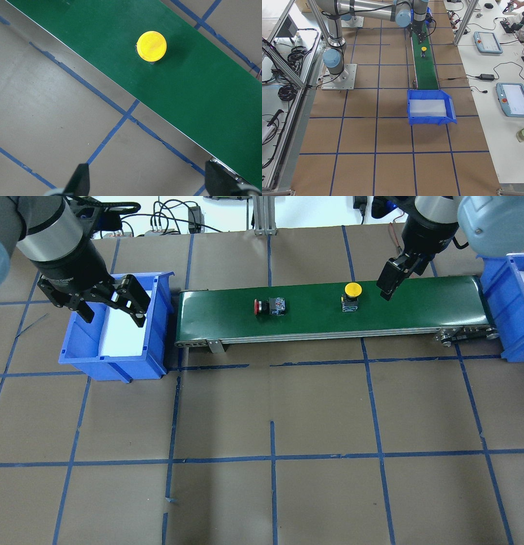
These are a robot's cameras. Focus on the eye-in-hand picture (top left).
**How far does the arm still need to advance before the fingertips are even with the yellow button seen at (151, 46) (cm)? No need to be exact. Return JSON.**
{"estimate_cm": 13}

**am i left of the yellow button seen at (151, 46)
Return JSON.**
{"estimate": true}

